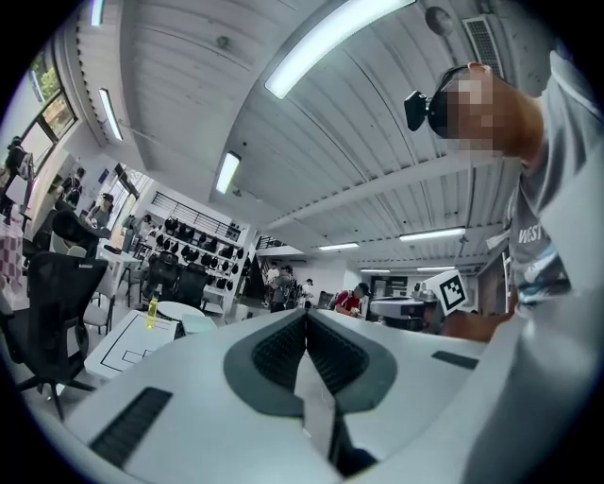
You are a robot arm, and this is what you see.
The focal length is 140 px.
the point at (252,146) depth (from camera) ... 1.8m
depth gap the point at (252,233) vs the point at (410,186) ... 2.4m
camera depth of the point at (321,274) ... 5.6m
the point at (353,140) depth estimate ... 1.4m
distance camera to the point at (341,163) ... 1.8m
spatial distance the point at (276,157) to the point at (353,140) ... 1.1m
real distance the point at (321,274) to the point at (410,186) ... 4.5m
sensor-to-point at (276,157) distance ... 1.9m
